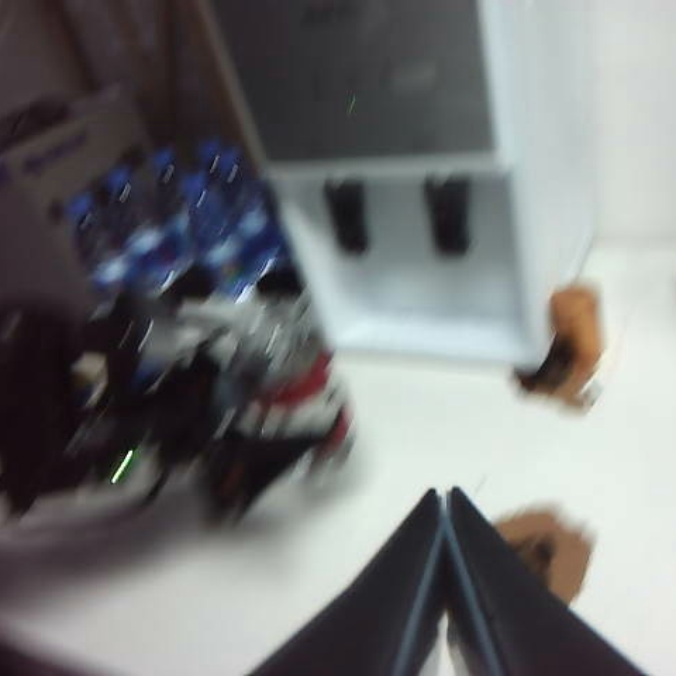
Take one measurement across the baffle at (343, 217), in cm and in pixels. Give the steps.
True size ≈ 3.4 cm
Edge pixels: (330, 219), (366, 216)
Size in the image = √((366 − 330)² + (219 − 216)²) = 36 px
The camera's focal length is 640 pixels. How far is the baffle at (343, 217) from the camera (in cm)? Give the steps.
Distance from the camera = focal length × true size / size in the image = 640 × 3.4 / 36 = 60.4 cm
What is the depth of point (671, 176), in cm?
72.5
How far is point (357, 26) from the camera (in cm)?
47.4
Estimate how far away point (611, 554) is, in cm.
46.4
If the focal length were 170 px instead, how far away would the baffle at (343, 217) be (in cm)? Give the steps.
Distance from the camera = focal length × true size / size in the image = 170 × 3.4 / 36 = 16.1 cm
